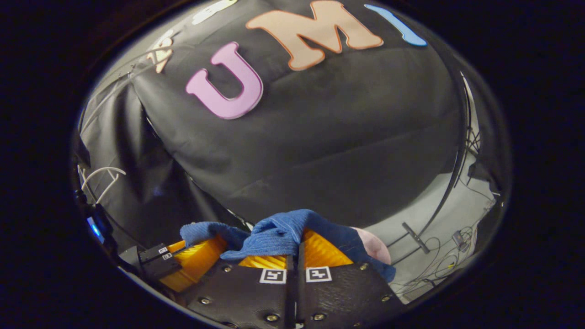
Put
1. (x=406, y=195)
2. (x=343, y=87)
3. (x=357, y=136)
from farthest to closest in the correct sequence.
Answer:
(x=406, y=195) → (x=357, y=136) → (x=343, y=87)

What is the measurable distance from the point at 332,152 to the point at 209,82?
54.8 cm

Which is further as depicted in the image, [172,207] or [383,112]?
[172,207]

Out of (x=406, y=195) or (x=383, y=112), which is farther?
(x=406, y=195)

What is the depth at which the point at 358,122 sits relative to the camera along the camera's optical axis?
428mm

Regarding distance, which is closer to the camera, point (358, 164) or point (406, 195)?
point (358, 164)

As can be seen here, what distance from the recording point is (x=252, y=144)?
0.517 meters

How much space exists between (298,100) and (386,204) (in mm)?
736

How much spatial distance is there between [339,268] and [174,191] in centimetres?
80.9

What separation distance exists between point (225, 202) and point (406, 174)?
0.929 m

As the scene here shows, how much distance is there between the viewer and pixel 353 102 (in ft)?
1.277

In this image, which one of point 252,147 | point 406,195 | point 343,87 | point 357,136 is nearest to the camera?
point 343,87

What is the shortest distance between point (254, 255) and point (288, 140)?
45.3cm

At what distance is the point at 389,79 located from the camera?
30.3 centimetres

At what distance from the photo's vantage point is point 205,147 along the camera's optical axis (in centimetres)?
54.1

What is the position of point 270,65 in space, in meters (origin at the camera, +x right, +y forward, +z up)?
(-0.072, 0.336, 0.355)

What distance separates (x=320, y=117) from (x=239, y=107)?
0.275m

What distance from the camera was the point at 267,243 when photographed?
9.7cm

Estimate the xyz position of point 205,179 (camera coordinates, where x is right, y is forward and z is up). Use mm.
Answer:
(-438, 629, -63)

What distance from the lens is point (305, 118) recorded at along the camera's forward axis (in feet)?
1.469

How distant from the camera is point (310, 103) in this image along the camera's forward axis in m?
0.415

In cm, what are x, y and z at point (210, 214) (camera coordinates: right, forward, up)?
(-46.6, 68.1, -29.0)

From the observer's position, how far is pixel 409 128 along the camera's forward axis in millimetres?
394
